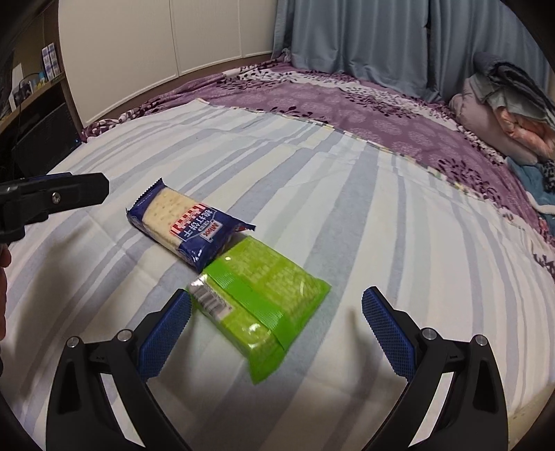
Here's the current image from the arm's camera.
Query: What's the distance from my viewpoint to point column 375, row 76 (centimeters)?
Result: approximately 90.1 cm
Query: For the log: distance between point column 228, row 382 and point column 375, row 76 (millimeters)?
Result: approximately 1389 mm
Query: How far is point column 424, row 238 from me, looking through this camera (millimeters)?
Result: approximately 175 mm
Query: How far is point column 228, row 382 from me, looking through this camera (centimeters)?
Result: approximately 9.7 cm
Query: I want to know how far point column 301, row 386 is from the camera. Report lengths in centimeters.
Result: approximately 9.6 cm
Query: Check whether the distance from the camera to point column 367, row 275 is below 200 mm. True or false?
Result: true
